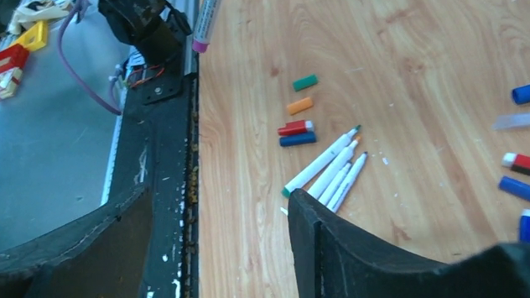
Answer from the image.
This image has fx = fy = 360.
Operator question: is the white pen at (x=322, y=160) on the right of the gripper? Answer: yes
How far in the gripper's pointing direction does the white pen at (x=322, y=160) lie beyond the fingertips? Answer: 15.3 cm
